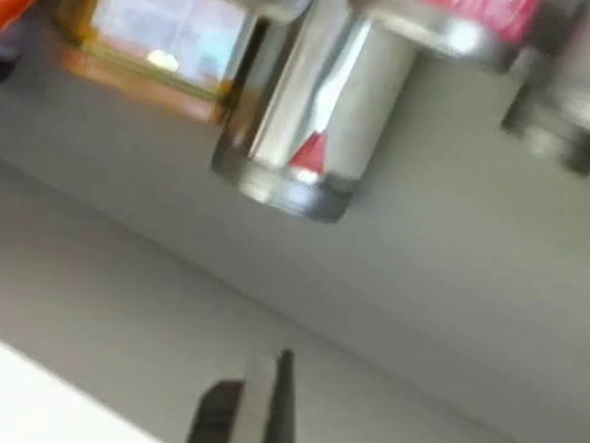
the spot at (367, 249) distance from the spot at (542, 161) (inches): 4.4
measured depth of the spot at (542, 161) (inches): 18.4
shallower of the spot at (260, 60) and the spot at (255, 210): spot at (260, 60)
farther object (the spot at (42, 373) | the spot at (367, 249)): spot at (367, 249)
